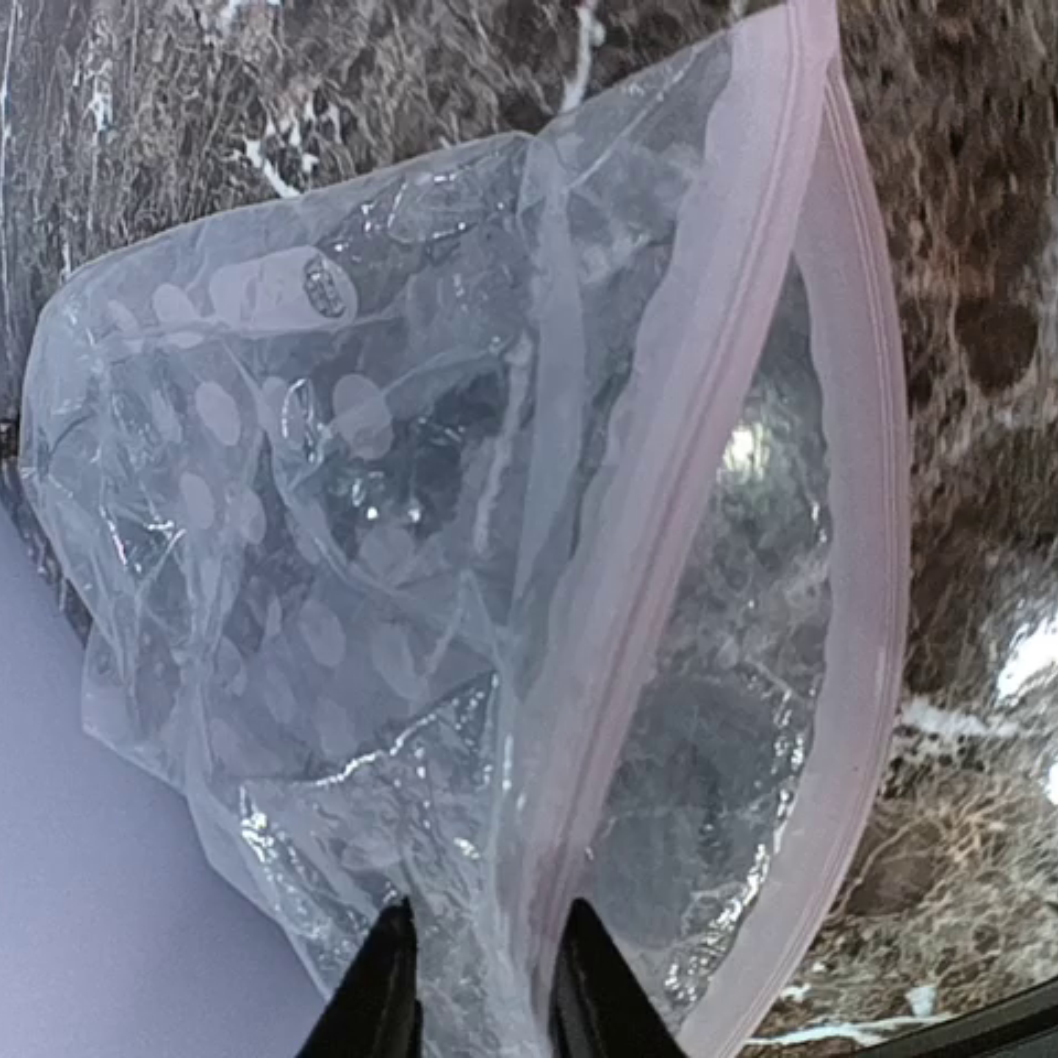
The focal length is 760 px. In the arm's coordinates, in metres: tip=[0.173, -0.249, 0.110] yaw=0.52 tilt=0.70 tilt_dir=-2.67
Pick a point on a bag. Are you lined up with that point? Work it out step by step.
Bag: pixel (466, 474)
Spot straight below the gripper: (758, 642)
Offset right in the picture ≈ -0.083 m
Offset up in the picture ≈ 0.024 m
Picture right, in the arm's axes = (cos(yaw), sin(yaw)) = (cos(0.52), sin(0.52)) = (0.868, 0.497)
Picture up, in the arm's axes = (-sin(yaw), cos(yaw)) = (-0.497, 0.868)
Move = offset right · picture right + offset up · picture up = -0.083 · (0.868, 0.497) + 0.024 · (-0.497, 0.868) = (-0.084, -0.020) m
New position = tip + move = (0.173, -0.249) + (-0.084, -0.020) = (0.089, -0.269) m
Length of the move = √((-0.084)² + (-0.020)²) = 0.086 m
Lined up (within 0.02 m)? 0.086 ≥ 0.02, so no
